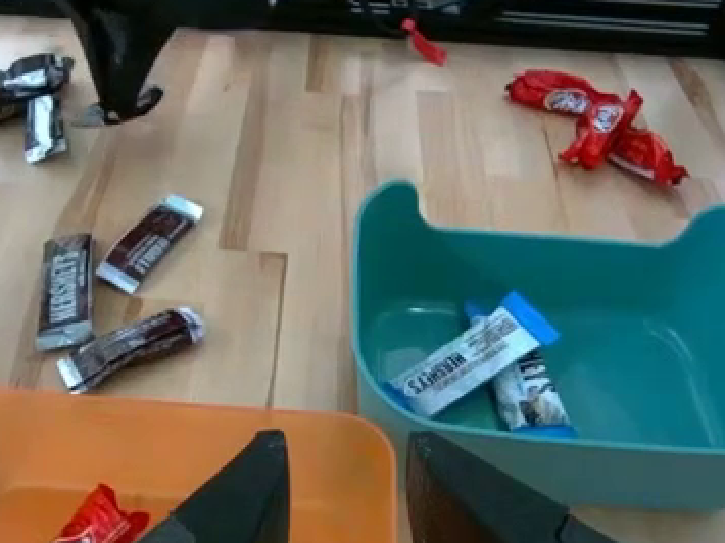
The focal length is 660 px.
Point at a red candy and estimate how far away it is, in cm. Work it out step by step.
Location: (640, 154)
Edge pixels: (617, 140), (686, 175)
Apparent span = √((686 − 617)² + (175 − 140)²) = 77 px
Actual span ≈ 5.1 cm
Depth = focal length × actual span ÷ apparent span = 660 × 5.1 ÷ 77 = 43.7 cm
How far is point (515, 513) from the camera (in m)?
0.075
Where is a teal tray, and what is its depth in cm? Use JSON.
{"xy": [703, 419], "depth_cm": 32.9}
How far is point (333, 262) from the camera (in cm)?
39.8
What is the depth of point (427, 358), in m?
0.350
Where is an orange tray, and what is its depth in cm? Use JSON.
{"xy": [1, 458], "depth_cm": 28.5}
